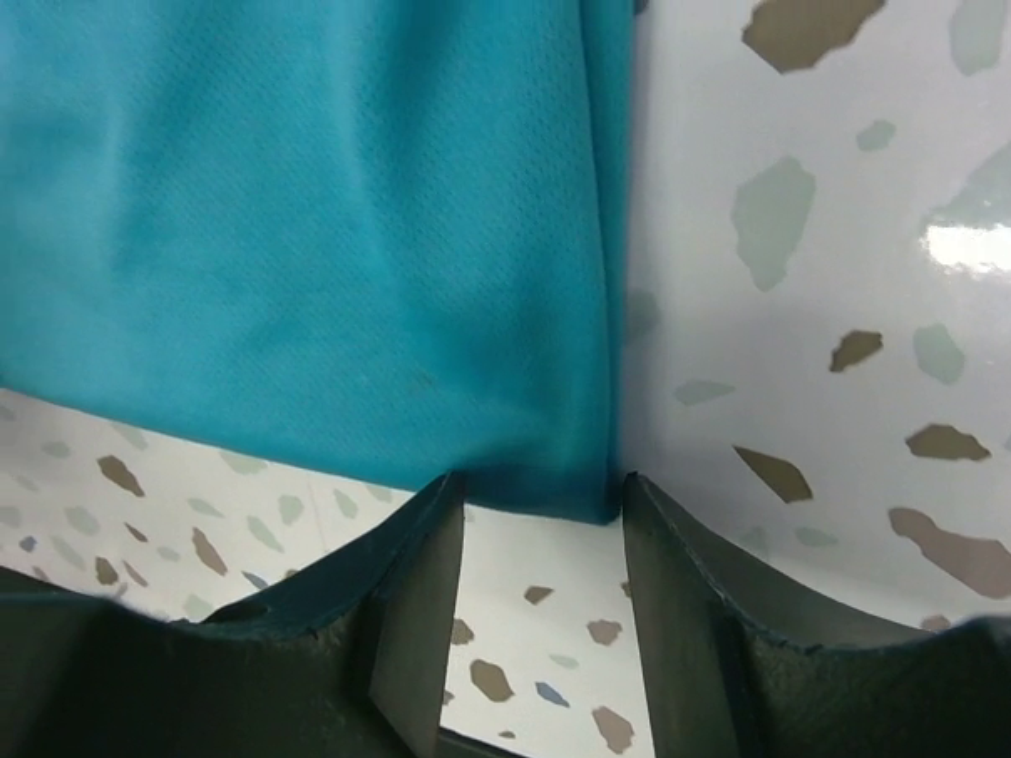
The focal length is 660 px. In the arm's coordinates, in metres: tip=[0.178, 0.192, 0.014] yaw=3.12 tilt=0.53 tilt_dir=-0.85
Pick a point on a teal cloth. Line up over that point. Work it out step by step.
Teal cloth: pixel (313, 233)
Going straight down, the gripper lands at: (542, 491)
Error right in the image ≈ -0.050 m
Error up in the image ≈ 0.055 m
Image right, in the arm's axes = (cos(yaw), sin(yaw)) = (cos(3.12), sin(3.12)) = (-1.000, 0.022)
Image up, in the arm's axes = (-sin(yaw), cos(yaw)) = (-0.022, -1.000)
Move = error right × image right + error up × image up = -0.050 × (-1.000, 0.022) + 0.055 × (-0.022, -1.000) = (0.049, -0.056) m
Target = tip + move = (0.178, 0.192) + (0.049, -0.056) = (0.227, 0.136) m
Distance to move = √(0.049² + (-0.056)²) = 0.074 m
Lined up before moving (within 0.02 m)? 0.074 ≥ 0.02, so no
